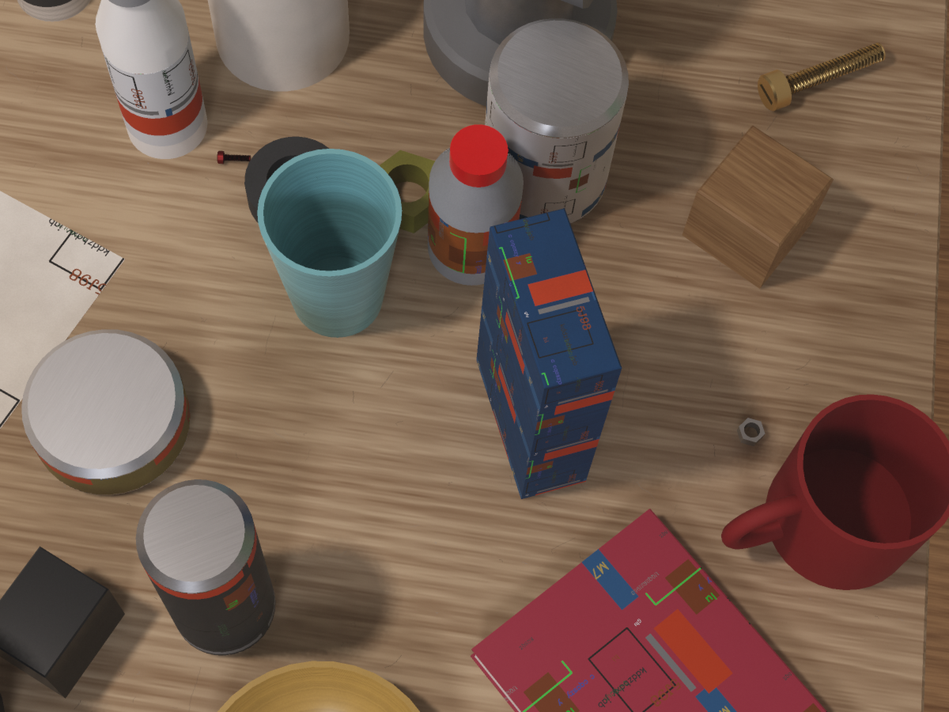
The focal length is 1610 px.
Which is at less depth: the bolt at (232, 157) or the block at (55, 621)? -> The block.
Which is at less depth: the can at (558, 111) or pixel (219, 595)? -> Pixel (219, 595).
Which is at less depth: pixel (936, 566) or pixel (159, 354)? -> Pixel (159, 354).
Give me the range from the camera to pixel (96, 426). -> 844 mm.
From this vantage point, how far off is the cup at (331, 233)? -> 901 mm.
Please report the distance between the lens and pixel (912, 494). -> 869 mm.
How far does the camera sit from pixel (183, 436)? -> 867 mm.
